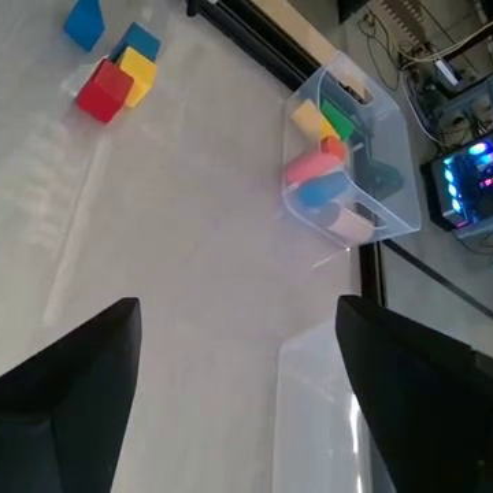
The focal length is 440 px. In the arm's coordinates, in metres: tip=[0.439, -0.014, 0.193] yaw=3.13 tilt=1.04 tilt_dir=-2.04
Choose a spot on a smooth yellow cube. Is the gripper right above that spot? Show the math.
Smooth yellow cube: at (134, 63)
Going straight down, the gripper lands at: (8, 419)
Offset right in the picture ≈ 0.029 m
Offset up in the picture ≈ 0.269 m
Picture right, in the arm's axes = (cos(yaw), sin(yaw)) = (cos(3.13), sin(3.13)) = (-1.000, 0.012)
Picture up, in the arm's axes = (-sin(yaw), cos(yaw)) = (-0.012, -1.000)
Move = offset right · picture right + offset up · picture up = 0.029 · (-1.000, 0.012) + 0.269 · (-0.012, -1.000) = (-0.032, -0.269) m
Target = tip + move = (0.439, -0.014) + (-0.032, -0.269) = (0.407, -0.283) m
Distance to move = √((-0.032)² + (-0.269)²) = 0.271 m
Lined up (within 0.02 m)? 0.271 ≥ 0.02, so no
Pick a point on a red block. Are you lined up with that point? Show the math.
Red block: at (104, 93)
Going straight down, the gripper lands at: (8, 419)
Offset right in the picture ≈ 0.011 m
Offset up in the picture ≈ 0.230 m
Picture right, in the arm's axes = (cos(yaw), sin(yaw)) = (cos(3.13), sin(3.13)) = (-1.000, 0.012)
Picture up, in the arm's axes = (-sin(yaw), cos(yaw)) = (-0.012, -1.000)
Move = offset right · picture right + offset up · picture up = 0.011 · (-1.000, 0.012) + 0.230 · (-0.012, -1.000) = (-0.014, -0.230) m
Target = tip + move = (0.439, -0.014) + (-0.014, -0.230) = (0.425, -0.244) m
Distance to move = √((-0.014)² + (-0.230)²) = 0.230 m
Lined up (within 0.02 m)? 0.230 ≥ 0.02, so no
